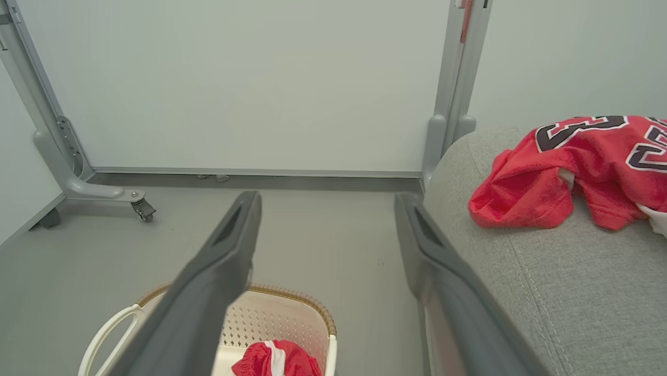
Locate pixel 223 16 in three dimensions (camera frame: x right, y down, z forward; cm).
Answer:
(-23.2, -36.2, 67.7)

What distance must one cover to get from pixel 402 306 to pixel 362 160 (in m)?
0.369

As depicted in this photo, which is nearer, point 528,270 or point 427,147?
point 528,270

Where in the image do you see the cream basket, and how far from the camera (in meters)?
[282, 325], 0.510 meters

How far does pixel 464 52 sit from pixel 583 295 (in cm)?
58.4

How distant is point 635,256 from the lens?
266 mm

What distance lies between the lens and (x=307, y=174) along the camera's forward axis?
2.925 ft

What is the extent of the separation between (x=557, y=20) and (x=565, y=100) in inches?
6.98

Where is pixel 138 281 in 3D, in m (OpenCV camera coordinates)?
(-0.412, 0.199, 0.691)

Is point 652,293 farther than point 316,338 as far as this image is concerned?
No

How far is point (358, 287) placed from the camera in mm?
669

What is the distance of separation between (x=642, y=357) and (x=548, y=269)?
0.267 ft

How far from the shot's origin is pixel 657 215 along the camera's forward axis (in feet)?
0.851

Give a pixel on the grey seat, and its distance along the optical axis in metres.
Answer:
(595, 311), 0.243 metres

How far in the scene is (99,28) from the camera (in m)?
0.698

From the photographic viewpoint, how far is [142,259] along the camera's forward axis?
2.433ft

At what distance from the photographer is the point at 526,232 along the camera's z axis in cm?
31.8

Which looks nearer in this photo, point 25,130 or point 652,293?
point 652,293

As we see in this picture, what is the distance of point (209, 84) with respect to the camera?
2.503 ft
